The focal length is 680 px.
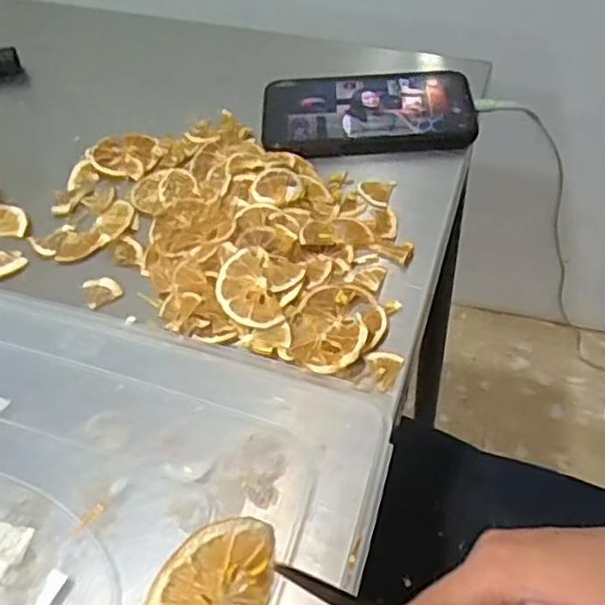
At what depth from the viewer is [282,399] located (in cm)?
35.8

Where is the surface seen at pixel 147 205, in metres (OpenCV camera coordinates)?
(-0.101, -0.064, 0.457)

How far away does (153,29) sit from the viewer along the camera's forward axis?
0.577 m

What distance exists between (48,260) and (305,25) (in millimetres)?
795

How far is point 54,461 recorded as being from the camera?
1.144 ft

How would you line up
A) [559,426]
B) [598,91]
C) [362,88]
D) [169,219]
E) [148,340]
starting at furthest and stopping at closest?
[559,426]
[598,91]
[362,88]
[169,219]
[148,340]

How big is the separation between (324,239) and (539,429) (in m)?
0.833

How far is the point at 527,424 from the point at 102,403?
35.77 inches

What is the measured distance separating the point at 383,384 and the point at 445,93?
236 millimetres

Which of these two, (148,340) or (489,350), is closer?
(148,340)

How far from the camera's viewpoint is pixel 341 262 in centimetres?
41.1

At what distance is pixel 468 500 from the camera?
0.462m

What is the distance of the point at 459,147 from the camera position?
1.540ft

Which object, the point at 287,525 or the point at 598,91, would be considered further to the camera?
the point at 598,91

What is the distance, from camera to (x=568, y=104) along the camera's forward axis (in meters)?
0.926

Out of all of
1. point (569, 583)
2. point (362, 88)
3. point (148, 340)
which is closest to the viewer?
point (569, 583)

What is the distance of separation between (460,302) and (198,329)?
3.070 feet

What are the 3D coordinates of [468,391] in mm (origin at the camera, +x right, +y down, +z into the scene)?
(291, 154, 1173)

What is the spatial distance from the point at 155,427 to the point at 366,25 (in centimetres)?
88.4

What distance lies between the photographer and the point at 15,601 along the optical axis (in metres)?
0.312

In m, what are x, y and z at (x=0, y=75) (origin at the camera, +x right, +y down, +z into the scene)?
(-0.241, -0.183, 0.563)

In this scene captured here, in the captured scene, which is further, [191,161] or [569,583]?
[191,161]

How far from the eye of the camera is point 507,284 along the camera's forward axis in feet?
3.811
